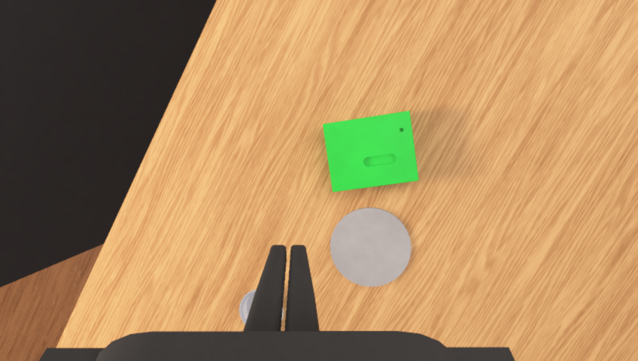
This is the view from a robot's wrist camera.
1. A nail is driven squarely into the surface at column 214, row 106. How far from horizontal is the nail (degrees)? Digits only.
90
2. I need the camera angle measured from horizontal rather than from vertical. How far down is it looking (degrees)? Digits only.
80
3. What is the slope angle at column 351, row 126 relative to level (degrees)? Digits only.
0
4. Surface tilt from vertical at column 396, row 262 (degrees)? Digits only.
90
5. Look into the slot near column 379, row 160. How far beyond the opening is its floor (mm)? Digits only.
4
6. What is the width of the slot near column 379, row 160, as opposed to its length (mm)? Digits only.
11
